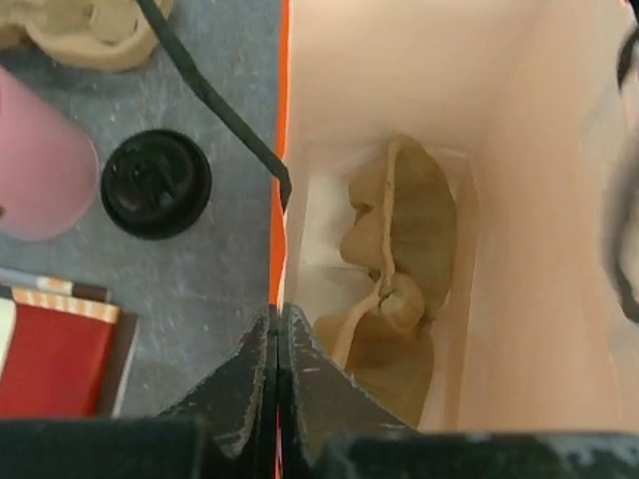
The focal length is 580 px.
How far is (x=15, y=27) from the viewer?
42.9 centimetres

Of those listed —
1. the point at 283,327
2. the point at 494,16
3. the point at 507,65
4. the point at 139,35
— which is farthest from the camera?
the point at 139,35

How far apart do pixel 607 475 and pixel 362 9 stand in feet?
0.883

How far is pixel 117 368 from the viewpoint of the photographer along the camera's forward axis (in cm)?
42.6

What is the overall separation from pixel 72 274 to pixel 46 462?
1.477 feet

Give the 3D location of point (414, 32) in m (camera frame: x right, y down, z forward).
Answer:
(0.047, -0.103, 0.289)

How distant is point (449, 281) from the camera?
374 millimetres

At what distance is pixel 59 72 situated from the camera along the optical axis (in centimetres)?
47.8

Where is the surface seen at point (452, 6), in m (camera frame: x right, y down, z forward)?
(0.061, -0.108, 0.269)

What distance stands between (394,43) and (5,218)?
0.946 feet

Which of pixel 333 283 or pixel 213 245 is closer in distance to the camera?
pixel 333 283

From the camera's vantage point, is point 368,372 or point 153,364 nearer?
point 368,372

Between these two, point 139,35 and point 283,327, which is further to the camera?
point 139,35

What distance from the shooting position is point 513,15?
0.266m

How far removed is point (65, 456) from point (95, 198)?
0.457 metres

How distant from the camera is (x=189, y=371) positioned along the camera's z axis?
1.391 feet

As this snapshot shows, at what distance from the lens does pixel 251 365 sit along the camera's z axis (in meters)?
0.102

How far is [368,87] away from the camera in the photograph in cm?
33.3

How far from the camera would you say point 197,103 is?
464mm

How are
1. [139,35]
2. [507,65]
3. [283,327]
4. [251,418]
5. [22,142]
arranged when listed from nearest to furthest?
[251,418] → [283,327] → [507,65] → [22,142] → [139,35]

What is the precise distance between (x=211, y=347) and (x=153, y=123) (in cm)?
18.8

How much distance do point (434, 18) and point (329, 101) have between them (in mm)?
88

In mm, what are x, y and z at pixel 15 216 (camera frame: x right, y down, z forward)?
(-215, -17, 392)
